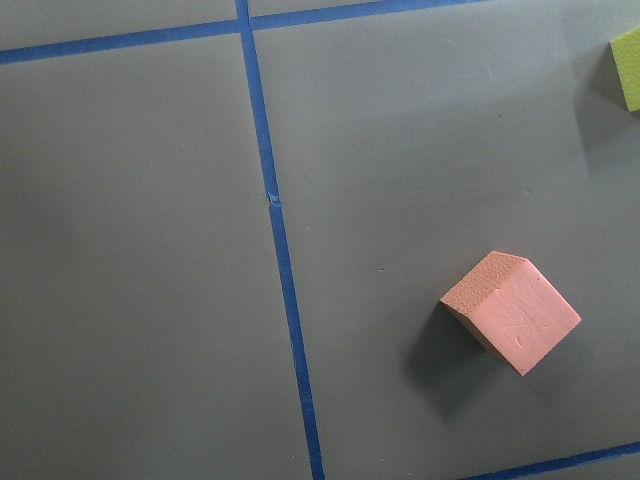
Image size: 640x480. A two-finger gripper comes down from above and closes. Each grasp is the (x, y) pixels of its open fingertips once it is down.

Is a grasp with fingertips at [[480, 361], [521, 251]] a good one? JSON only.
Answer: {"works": true}

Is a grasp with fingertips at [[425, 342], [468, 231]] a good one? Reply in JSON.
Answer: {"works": false, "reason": "slips"}

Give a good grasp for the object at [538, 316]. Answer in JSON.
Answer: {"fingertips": [[462, 347], [548, 273]]}

